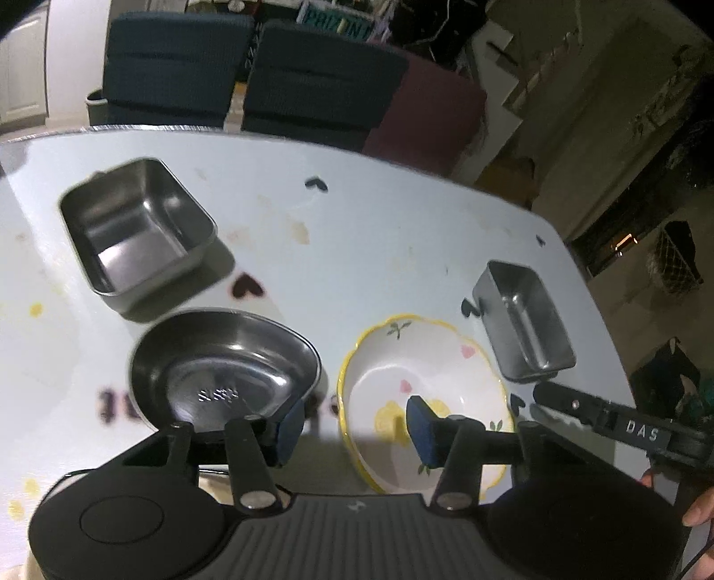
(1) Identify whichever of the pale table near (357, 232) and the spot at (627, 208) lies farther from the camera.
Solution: spot at (627, 208)
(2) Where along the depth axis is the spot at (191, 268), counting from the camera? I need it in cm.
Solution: 23.1
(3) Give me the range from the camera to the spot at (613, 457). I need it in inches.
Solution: 13.4
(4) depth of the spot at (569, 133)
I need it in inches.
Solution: 79.7
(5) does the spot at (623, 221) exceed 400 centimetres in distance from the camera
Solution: No.
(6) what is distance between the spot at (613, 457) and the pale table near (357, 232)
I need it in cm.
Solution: 46.1
